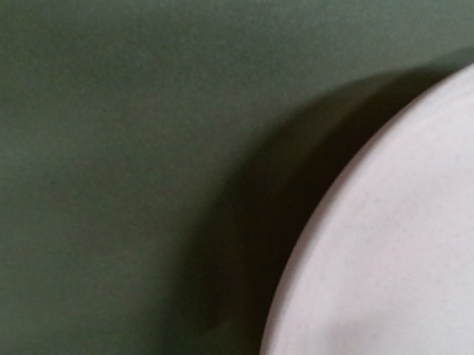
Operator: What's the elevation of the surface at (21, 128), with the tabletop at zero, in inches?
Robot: 0.0
